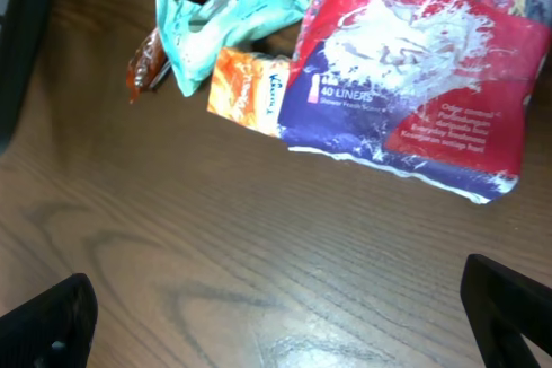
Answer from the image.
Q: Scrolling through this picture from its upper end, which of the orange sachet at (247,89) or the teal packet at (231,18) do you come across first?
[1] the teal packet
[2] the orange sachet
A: [1]
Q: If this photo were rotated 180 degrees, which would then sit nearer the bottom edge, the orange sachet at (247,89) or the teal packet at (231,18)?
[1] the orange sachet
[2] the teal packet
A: [2]
